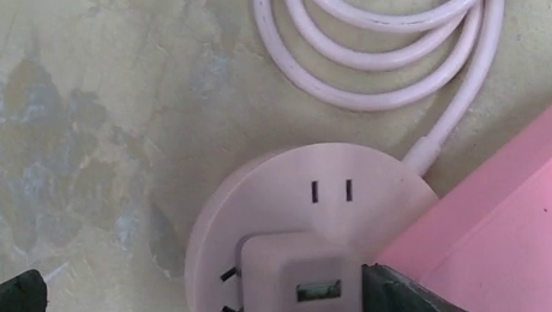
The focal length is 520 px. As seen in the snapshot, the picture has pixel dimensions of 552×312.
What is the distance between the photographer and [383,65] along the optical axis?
22.2cm

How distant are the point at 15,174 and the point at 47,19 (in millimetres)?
68

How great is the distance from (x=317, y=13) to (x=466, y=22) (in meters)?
0.062

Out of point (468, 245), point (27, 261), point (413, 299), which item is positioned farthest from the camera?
point (27, 261)

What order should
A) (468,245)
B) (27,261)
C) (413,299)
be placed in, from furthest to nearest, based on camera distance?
1. (27,261)
2. (468,245)
3. (413,299)

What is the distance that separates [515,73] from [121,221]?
17.9cm

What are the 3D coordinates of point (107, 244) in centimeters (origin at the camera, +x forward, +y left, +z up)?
(21.2, 7.2, -3.7)

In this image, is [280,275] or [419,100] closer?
[280,275]

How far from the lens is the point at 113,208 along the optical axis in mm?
214

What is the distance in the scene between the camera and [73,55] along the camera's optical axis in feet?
0.713

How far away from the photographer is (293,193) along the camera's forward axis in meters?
0.168

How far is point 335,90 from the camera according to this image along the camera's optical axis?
22.0 centimetres

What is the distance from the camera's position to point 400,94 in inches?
8.71

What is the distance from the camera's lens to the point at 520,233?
158 mm

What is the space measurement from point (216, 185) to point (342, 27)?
0.086 meters

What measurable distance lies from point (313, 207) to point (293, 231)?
11 mm

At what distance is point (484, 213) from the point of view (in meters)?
0.156

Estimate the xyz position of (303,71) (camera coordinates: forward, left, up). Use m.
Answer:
(0.220, -0.011, 0.035)

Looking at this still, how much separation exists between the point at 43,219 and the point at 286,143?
0.108 metres

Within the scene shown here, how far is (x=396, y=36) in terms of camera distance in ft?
0.747

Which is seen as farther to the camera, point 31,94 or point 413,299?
point 31,94

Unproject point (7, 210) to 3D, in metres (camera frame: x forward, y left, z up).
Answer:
(0.210, 0.115, -0.023)

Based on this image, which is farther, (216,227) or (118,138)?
(118,138)
